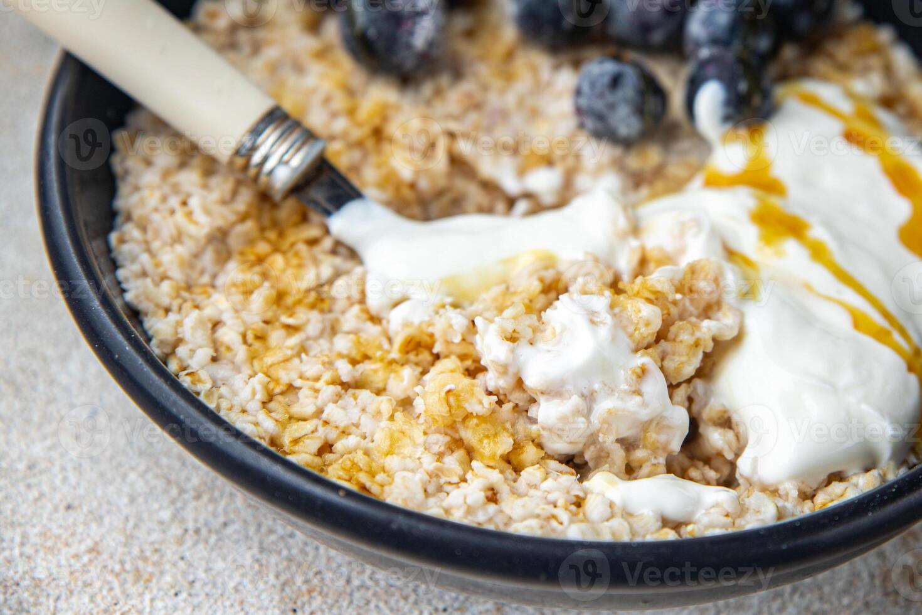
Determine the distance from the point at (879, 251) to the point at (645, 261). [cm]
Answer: 4
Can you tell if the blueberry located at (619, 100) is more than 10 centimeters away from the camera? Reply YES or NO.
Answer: YES
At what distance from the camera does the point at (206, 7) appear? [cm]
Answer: 22
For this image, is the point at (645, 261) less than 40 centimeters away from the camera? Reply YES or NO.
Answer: YES
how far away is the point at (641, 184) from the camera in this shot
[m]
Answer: 0.22
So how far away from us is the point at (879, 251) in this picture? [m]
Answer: 0.20
